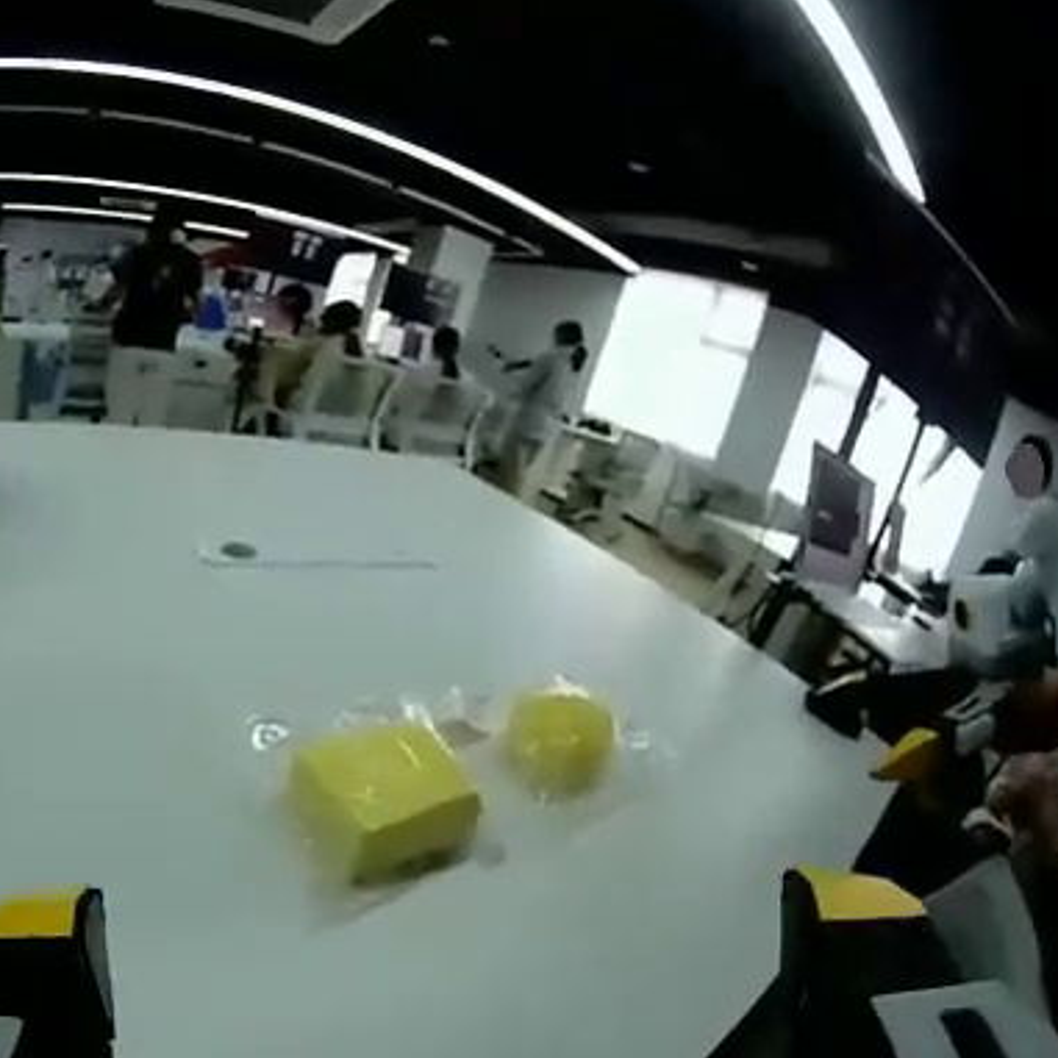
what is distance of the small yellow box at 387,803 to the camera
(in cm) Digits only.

28.6

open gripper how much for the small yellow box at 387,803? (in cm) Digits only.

9.3

